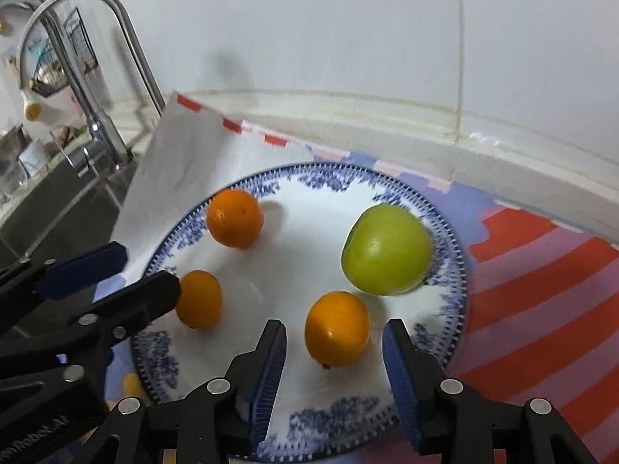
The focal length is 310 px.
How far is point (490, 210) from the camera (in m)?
0.198
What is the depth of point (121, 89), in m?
0.438
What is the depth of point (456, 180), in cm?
21.4
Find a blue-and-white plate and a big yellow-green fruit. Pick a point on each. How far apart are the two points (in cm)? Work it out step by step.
Blue-and-white plate: at (325, 410), depth ≈ 13.2 cm
Big yellow-green fruit: at (386, 255), depth ≈ 14.7 cm
Gap in the image plane ≈ 7.9 cm
Depth gap = 14.7 - 13.2 = 1.5 cm
Straight-line distance = sqrt(gap in the image plane^2 + depth gap^2) = sqrt(7.9^2 + 1.5^2) = 8.0 cm
